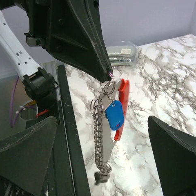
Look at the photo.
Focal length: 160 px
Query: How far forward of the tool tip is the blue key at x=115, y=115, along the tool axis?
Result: 0.02 m
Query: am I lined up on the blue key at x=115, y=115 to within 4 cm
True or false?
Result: True
